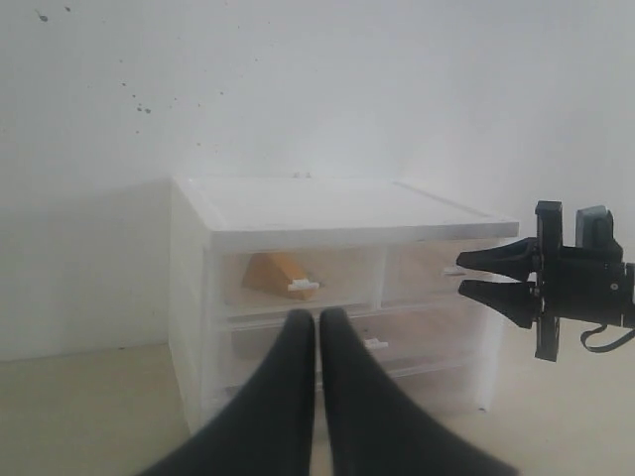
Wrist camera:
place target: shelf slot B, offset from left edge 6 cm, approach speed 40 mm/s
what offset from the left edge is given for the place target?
6 cm
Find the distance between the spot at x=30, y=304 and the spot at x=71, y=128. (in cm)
20.6
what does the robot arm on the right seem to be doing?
gripping a cabinet drawer handle
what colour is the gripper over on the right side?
The gripper is black.
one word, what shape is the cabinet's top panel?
rectangular
